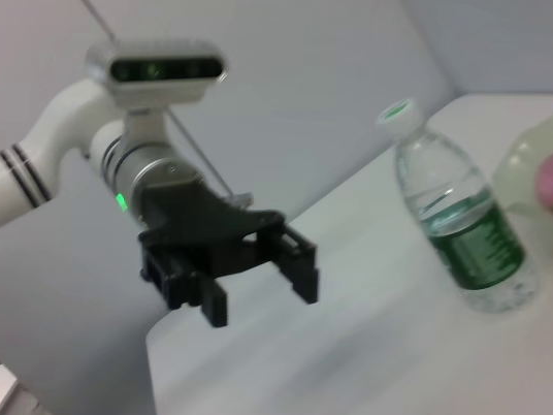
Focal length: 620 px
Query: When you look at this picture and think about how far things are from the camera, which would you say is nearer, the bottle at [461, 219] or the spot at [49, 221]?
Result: bottle at [461, 219]
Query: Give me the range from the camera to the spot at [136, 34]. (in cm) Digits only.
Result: 84.5
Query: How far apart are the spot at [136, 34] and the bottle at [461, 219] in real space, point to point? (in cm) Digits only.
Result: 56.0
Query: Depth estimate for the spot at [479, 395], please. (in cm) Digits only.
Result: 42.7
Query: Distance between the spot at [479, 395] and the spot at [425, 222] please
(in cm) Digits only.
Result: 12.7
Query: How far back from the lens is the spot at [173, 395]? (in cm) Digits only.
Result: 68.1
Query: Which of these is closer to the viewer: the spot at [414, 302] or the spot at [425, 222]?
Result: spot at [425, 222]
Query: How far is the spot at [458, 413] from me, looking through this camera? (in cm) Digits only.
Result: 42.5
